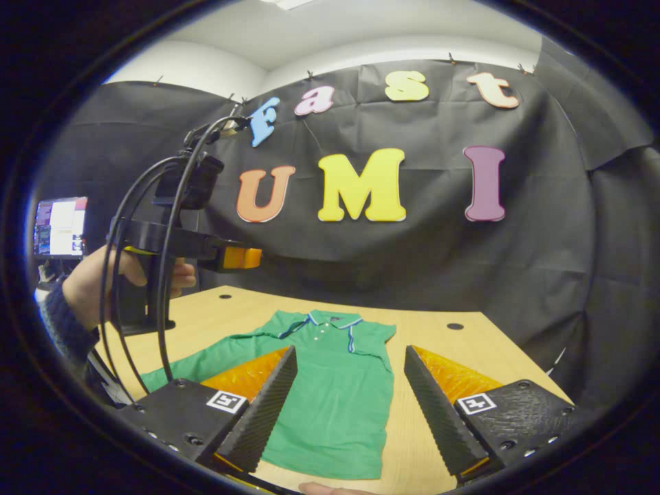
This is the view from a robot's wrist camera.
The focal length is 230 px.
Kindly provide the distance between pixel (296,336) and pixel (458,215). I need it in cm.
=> My estimate is 66 centimetres.
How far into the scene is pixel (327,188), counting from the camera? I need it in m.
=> Estimated at 0.86 metres.
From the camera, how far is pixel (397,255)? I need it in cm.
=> Depth: 75 centimetres.
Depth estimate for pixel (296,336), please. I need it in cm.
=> 52 centimetres, roughly.
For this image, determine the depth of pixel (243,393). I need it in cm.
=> It's roughly 8 centimetres from the lens.
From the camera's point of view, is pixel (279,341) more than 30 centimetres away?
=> Yes.
